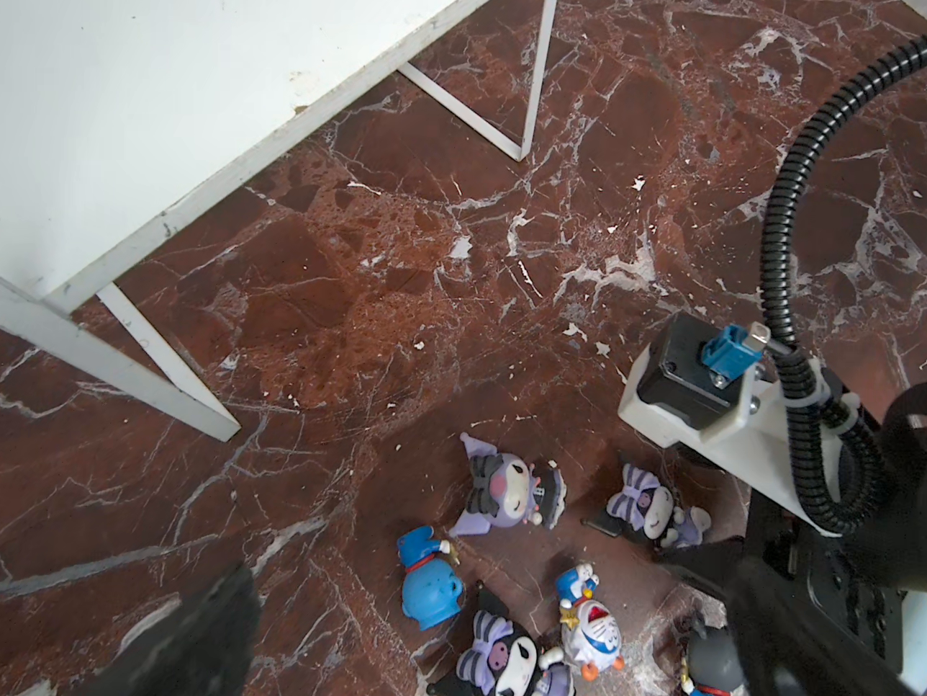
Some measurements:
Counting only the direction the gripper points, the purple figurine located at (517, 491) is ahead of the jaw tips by 13.8 cm.
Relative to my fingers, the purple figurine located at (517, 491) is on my right.
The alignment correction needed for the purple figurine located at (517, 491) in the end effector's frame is 1.6 cm right and 11.6 cm down.
